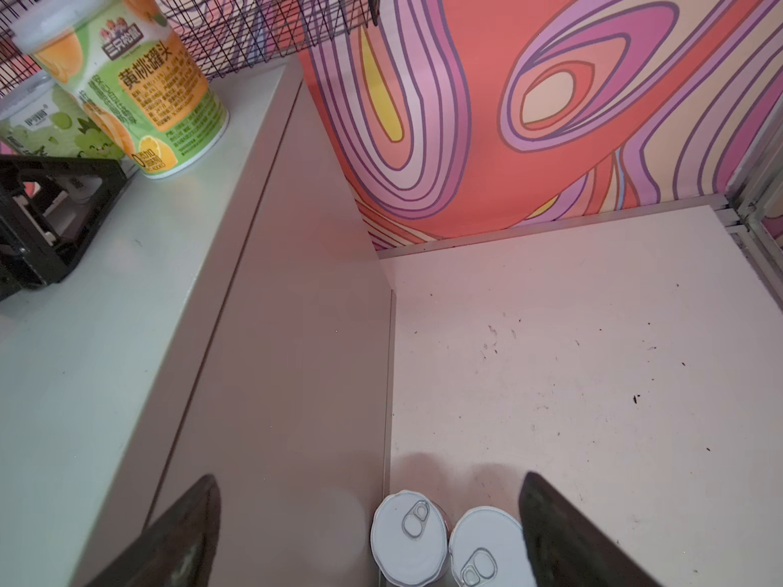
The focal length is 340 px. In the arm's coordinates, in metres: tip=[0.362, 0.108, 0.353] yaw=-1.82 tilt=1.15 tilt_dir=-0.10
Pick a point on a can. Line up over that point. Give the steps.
Can: at (110, 48)
Where the gripper would land: (460, 550)
Offset right in the picture ~ -0.111 m
Offset up in the picture ~ 0.193 m
Picture right, in the arm's axes = (cos(yaw), sin(yaw)) = (cos(-1.82), sin(-1.82)) = (-0.247, -0.969)
Picture up, in the arm's axes = (-sin(yaw), cos(yaw)) = (0.969, -0.247)
Move = offset right * picture right + offset up * picture up = -0.111 * (-0.247, -0.969) + 0.193 * (0.969, -0.247) = (0.214, 0.060) m
New position = tip + move = (0.362, 0.108) + (0.214, 0.060) = (0.576, 0.168) m
Distance to move = sqrt(0.214**2 + 0.060**2) = 0.222 m
Lined up before moving (within 0.02 m)? 0.222 >= 0.02, so no
